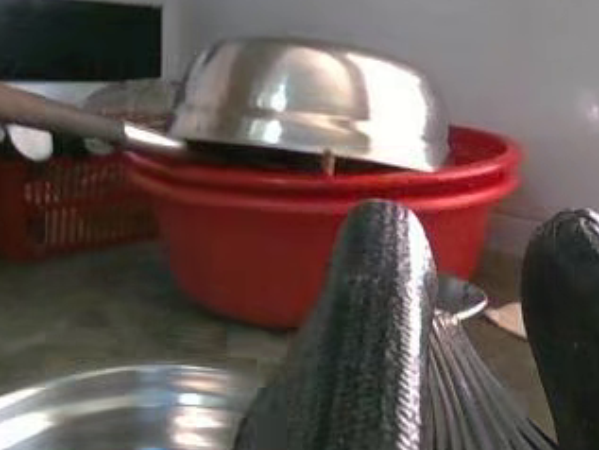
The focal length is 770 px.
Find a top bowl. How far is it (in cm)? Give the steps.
Pixel: (267, 91)
Opposite edges: (186, 82), (445, 116)
Size in the image = sqrt((445 - 186)^2 + (116 - 82)^2) = 261 px
Physical size ≈ 17.7 cm
Depth = focal length * physical size / size in the image = 770 * 17.7 / 261 = 52.2 cm
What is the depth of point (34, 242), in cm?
60.1
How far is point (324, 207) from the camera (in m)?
0.44
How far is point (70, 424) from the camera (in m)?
0.29
